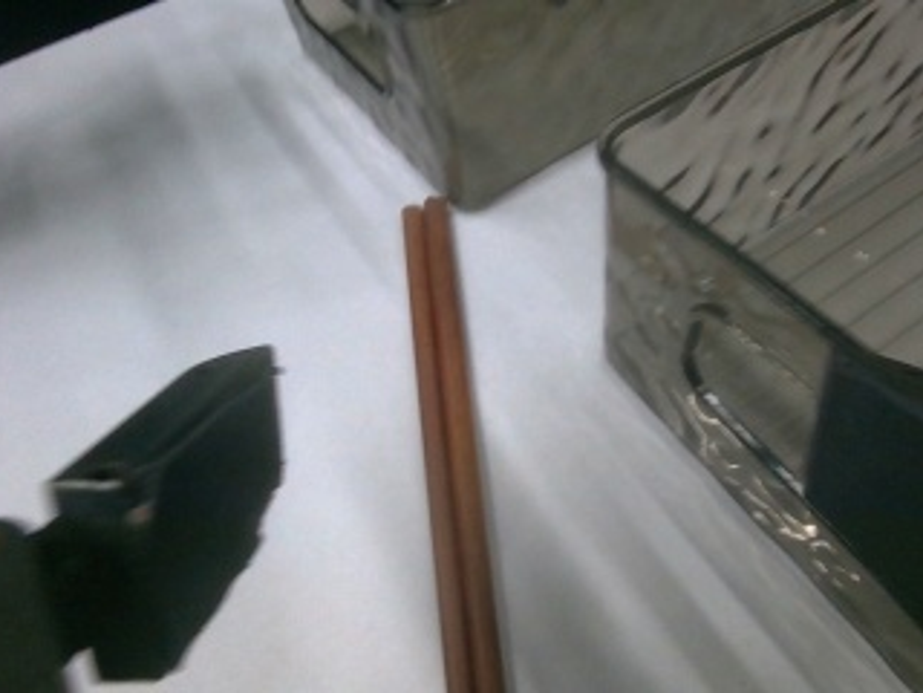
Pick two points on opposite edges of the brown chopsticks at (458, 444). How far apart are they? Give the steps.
Real size: about 1.4 cm
Edge pixels: (425, 448), (477, 443)
Size in the image = sqrt((477 - 425)^2 + (448 - 443)^2) = 52 px
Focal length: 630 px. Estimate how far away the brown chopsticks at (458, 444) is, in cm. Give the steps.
Distance from the camera = focal length * real size / size in the image = 630 * 1.4 / 52 = 17.0 cm
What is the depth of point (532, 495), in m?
0.17
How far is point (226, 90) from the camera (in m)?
0.29
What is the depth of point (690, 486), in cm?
16.1
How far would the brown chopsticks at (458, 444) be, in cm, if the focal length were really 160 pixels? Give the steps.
Distance from the camera = focal length * real size / size in the image = 160 * 1.4 / 52 = 4.3 cm
